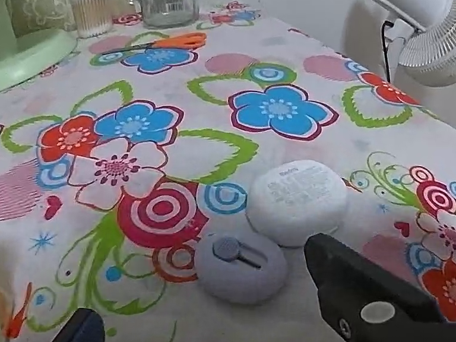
Compared to the small lilac case at (241, 268), does the white fan lie to the left or the right in this wrist-camera image?
Right.
Is the 10 cm finger gap wide enough to fit the small lilac case at (241, 268)?
Yep.
Tell me: is the white fan closer to or farther from the camera than the small lilac case at (241, 268)?
Farther.
Relative to the white fan, which way is the white case at (296, 205) in the photo: right or left?
Left.
Quick one: is the white case at (296, 205) farther from the lens than the white fan, or closer?
Closer.
Which direction on screen, down or up, brings the small lilac case at (241, 268) to the white case at (296, 205)?
Up.
Using the small lilac case at (241, 268) as the origin, is the white fan up or down along the image's vertical axis?
Up.
